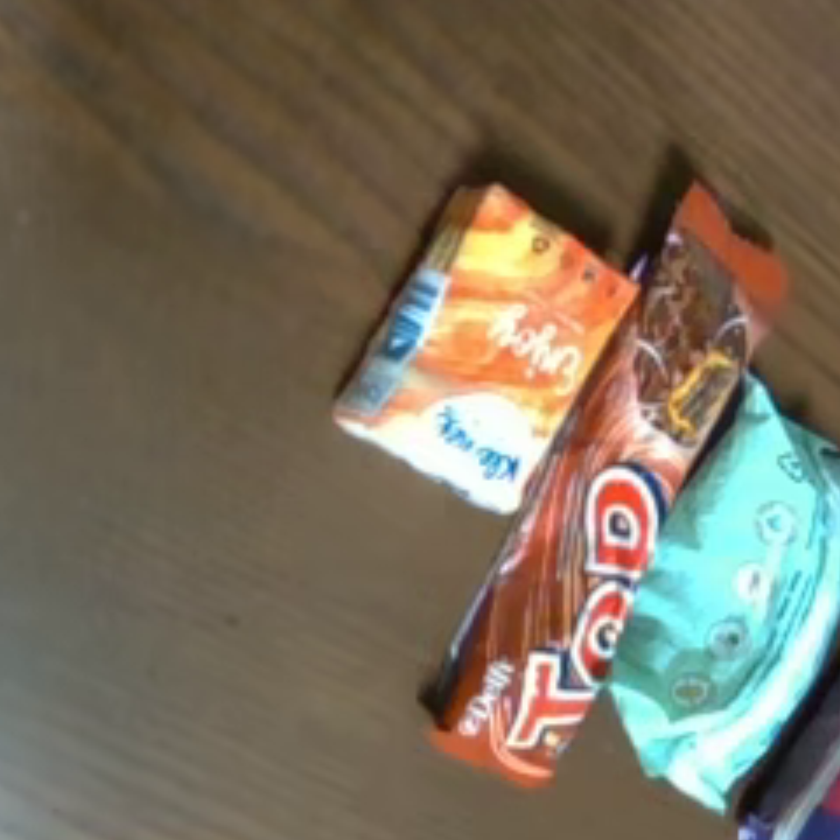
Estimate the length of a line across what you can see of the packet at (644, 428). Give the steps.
Physical size ≈ 16.9 cm
Edges: (477, 764), (740, 238)
Apparent size = √((740 - 477)² + (764 - 238)²) = 588 px
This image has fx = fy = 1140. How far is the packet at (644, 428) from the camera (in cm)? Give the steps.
Depth = focal length × physical size / apparent size = 1140 × 16.9 / 588 = 32.8 cm
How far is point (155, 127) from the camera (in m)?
0.286
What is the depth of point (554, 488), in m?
0.333
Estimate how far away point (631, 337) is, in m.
0.312
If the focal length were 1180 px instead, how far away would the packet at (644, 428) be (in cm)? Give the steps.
Depth = focal length × physical size / apparent size = 1180 × 16.9 / 588 = 33.9 cm
